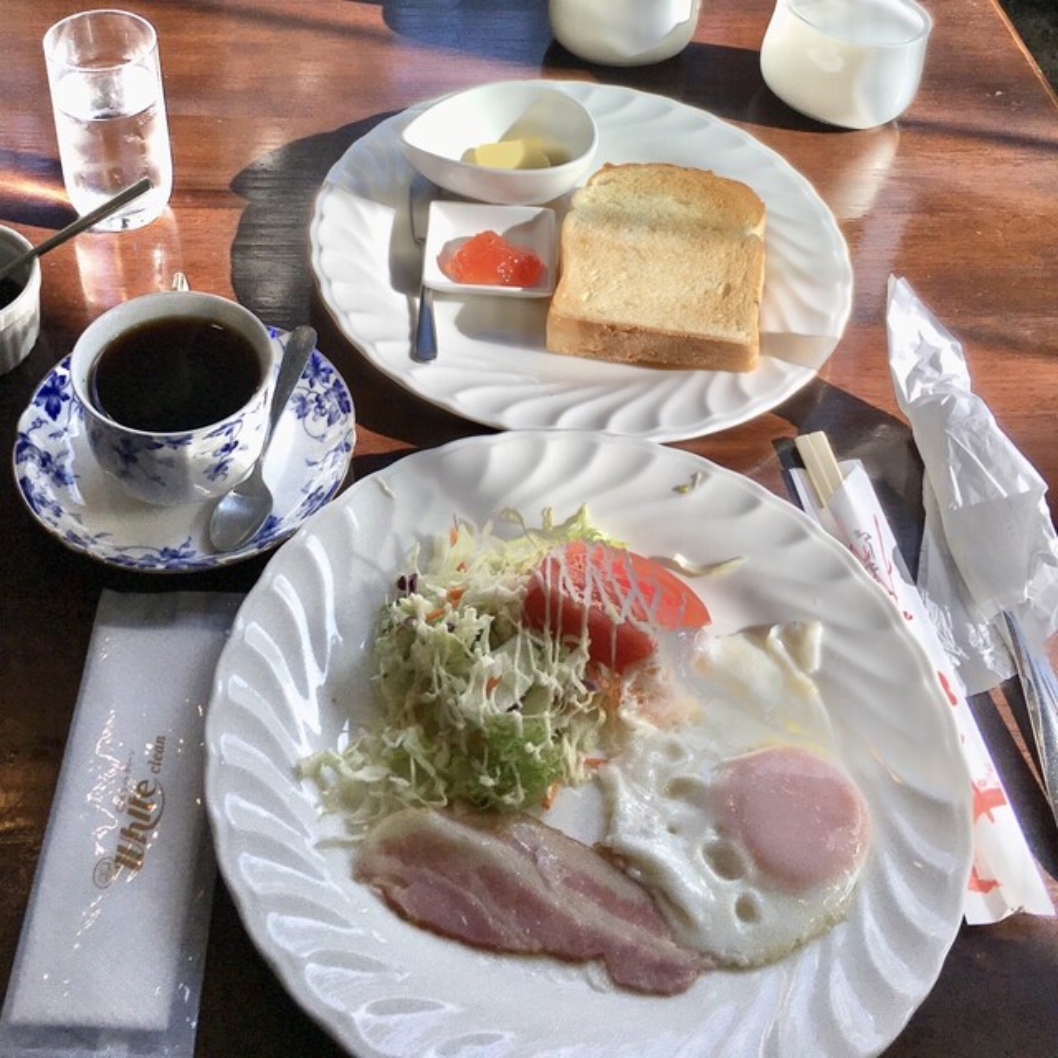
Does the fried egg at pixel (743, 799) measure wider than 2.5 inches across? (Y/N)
Y.
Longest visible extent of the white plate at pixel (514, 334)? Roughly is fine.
10 inches.
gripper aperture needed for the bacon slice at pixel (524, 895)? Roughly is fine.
2 inches.
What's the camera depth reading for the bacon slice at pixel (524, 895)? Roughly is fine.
23 inches.
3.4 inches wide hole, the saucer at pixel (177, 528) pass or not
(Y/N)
N.
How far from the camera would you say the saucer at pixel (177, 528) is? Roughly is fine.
27 inches.
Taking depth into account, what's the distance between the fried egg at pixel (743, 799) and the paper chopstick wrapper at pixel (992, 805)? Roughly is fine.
4 inches.
